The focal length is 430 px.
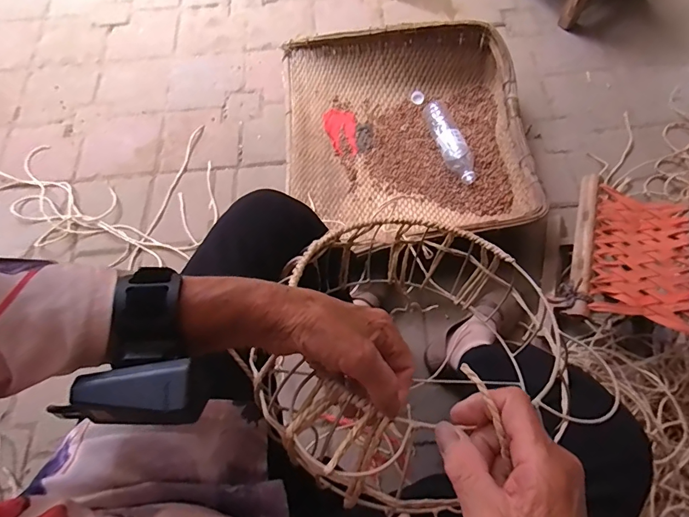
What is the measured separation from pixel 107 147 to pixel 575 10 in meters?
1.33

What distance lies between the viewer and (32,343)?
249 millimetres

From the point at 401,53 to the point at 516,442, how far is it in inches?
41.32

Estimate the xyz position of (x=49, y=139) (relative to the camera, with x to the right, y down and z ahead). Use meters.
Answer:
(-0.773, -0.316, 1.191)

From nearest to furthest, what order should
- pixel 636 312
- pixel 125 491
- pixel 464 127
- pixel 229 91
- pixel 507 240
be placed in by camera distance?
1. pixel 125 491
2. pixel 636 312
3. pixel 507 240
4. pixel 464 127
5. pixel 229 91

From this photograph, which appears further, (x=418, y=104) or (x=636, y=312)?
(x=418, y=104)

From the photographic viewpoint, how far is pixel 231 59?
1271 mm

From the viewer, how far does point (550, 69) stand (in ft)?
3.81

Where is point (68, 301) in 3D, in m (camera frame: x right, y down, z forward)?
(-0.156, 0.024, 0.258)

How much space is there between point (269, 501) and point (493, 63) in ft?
3.55

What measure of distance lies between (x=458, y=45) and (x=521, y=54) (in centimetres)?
26.3

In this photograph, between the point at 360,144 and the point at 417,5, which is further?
the point at 417,5

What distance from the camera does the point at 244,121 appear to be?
45.43 inches

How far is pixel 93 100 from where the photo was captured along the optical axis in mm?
1243

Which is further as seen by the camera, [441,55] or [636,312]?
[441,55]

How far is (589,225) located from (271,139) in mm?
764

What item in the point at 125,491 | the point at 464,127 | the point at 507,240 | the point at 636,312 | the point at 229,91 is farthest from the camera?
the point at 229,91

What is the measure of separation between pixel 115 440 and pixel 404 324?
601mm

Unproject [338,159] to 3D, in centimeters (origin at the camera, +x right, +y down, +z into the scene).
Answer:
(-1.0, -24.4, 104.5)

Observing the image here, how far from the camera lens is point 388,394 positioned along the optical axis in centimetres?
28.3

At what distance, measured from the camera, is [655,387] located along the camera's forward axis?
729 millimetres

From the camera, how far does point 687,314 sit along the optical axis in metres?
0.67

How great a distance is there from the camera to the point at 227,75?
4.074 ft
